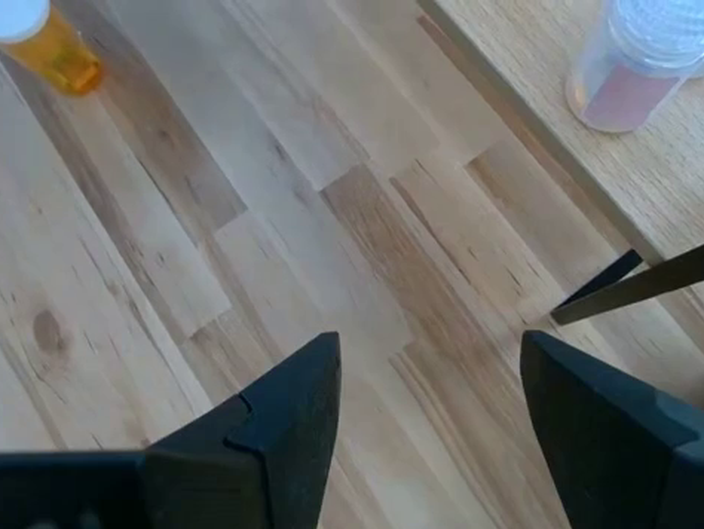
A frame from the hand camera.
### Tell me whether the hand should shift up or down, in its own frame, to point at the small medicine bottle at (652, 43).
up

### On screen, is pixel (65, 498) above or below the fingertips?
below

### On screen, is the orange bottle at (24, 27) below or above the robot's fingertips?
above

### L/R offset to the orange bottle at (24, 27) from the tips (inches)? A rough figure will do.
left by 9 inches

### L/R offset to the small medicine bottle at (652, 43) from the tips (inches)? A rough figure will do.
right by 2 inches

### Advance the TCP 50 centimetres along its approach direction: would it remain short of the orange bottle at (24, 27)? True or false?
false

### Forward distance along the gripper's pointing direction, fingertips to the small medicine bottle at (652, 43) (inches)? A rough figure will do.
2 inches

